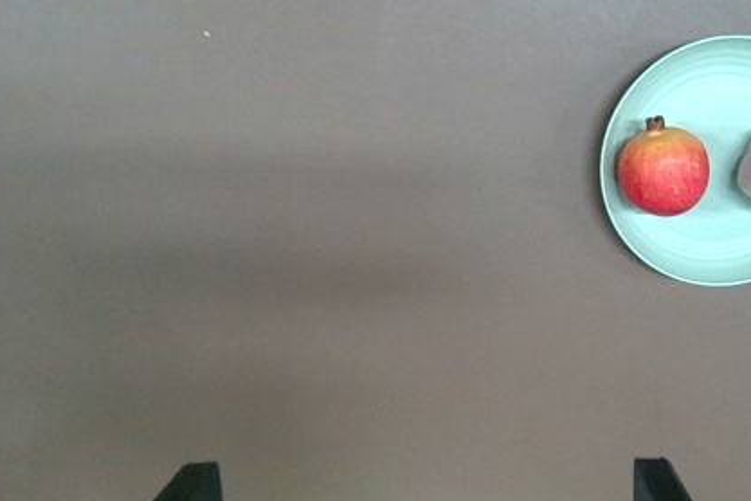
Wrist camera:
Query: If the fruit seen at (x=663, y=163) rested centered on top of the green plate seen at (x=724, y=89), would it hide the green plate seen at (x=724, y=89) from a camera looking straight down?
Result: No
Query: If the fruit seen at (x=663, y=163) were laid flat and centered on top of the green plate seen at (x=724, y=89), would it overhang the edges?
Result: No
